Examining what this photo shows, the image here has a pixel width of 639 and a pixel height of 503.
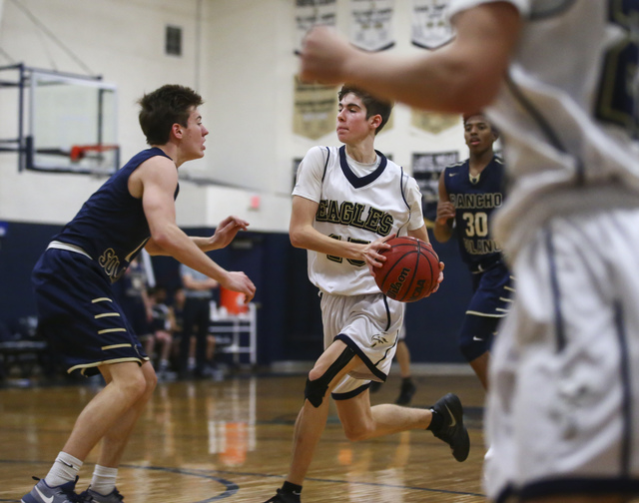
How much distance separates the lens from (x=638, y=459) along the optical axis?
141 cm

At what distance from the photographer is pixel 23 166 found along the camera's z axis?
43.7ft

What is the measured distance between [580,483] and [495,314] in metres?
4.17

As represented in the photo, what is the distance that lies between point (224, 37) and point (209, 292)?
6066mm

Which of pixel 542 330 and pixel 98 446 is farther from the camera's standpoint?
pixel 98 446

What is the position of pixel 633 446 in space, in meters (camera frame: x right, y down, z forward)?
(0.50, 0.31, 1.40)

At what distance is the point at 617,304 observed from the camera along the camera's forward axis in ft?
4.77

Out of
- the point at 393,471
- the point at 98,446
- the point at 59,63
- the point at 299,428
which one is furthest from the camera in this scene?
the point at 59,63

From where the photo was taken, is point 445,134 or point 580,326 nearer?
point 580,326

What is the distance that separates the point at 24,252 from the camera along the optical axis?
1465 centimetres

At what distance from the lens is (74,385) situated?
1252 centimetres

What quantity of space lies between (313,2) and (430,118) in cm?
351

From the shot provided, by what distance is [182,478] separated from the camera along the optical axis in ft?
15.8

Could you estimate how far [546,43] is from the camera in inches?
63.0

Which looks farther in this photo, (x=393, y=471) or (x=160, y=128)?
(x=393, y=471)

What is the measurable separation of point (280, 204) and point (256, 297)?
1963 millimetres

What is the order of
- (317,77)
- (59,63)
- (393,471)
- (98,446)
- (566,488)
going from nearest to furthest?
(566,488) < (317,77) < (393,471) < (98,446) < (59,63)

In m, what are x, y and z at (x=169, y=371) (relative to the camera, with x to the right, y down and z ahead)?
(-2.53, 2.02, 14.67)

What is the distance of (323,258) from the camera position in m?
4.39

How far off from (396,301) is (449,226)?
5.63 feet

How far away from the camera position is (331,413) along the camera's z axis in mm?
8547

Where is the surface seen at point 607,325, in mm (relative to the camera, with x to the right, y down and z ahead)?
(476, 123, 1442)

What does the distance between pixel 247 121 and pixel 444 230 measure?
12.3 metres
